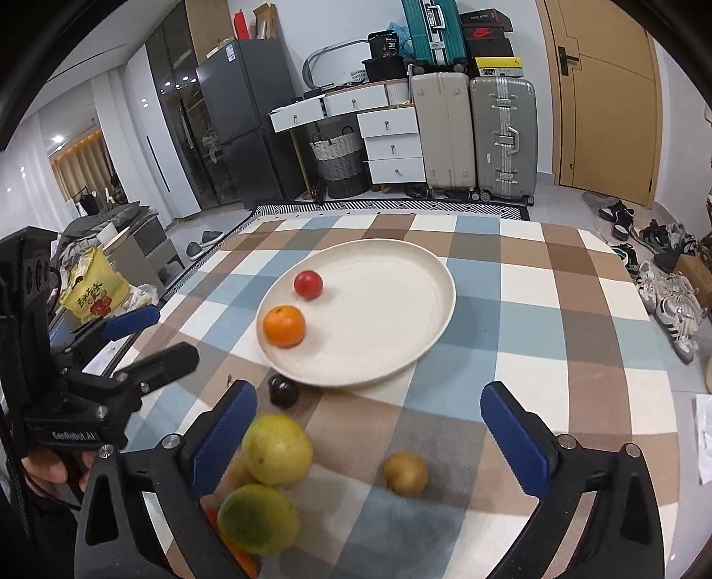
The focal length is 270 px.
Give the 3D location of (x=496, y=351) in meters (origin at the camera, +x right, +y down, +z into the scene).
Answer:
(0.124, 0.042, 0.245)

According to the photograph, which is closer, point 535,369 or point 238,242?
point 535,369

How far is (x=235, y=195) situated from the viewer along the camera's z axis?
2.542 meters

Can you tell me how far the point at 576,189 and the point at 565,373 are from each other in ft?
7.740

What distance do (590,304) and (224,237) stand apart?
7.872ft

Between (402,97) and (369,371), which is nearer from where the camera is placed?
(369,371)

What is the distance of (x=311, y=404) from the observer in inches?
9.72

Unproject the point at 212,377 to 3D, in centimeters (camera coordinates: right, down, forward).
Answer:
(-19.7, 8.6, 29.5)

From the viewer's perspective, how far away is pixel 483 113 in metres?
1.235

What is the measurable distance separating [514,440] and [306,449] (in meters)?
0.155

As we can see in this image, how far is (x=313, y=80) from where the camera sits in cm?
171.9

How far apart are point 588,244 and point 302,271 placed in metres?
0.452

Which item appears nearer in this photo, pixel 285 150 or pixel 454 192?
pixel 454 192

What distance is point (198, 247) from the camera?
1.925 meters

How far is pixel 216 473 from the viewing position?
67mm

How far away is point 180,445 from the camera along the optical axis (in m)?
0.061

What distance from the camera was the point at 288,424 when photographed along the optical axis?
0.608 feet
